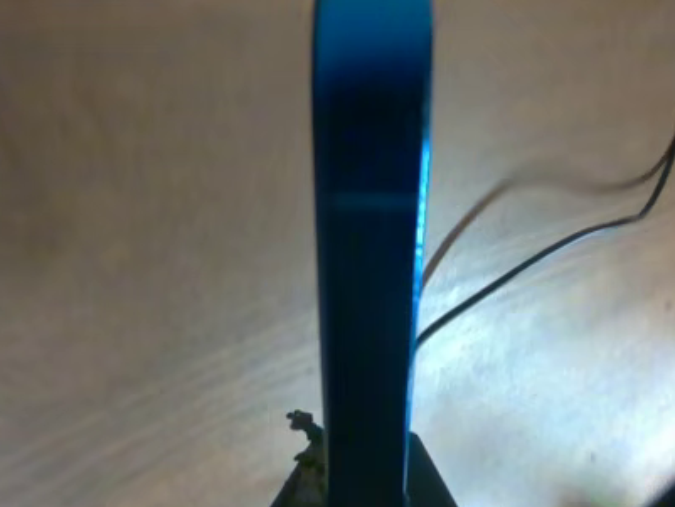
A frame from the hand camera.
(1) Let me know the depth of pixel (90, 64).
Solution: About 192 mm from the camera.
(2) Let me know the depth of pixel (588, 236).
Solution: About 351 mm from the camera.
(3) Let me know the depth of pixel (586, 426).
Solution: About 408 mm from the camera.
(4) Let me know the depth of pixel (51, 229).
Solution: About 197 mm from the camera.
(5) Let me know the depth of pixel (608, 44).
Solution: About 319 mm from the camera.
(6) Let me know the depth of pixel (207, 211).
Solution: About 222 mm from the camera.
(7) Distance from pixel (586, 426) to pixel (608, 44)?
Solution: Estimated: 277 mm.
